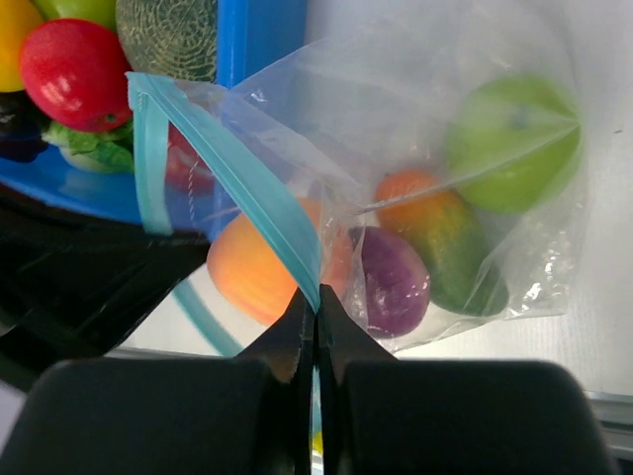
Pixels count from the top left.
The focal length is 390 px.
**With a dark bar growing down from the image's top, would the green apple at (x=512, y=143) stay uncovered longer than the purple fruit at (x=397, y=276)?**
no

**Suppose each object is pasted where the other one was. Is the green apple now to the left or right of the purple fruit at (x=397, y=276)?**
left

**Suppose the image were accidentally flipped horizontally. Would the red fruit at (x=73, y=63) then show up to the left or right of the netted green melon?**
right

**Measured horizontally, which is nearer the right border of the photo: the netted green melon or the purple fruit at (x=397, y=276)?**
the purple fruit

**Suppose the green apple is to be moved into the red fruit at (x=73, y=63)'s column of the photo. Is the needed shift toward the right?**
no

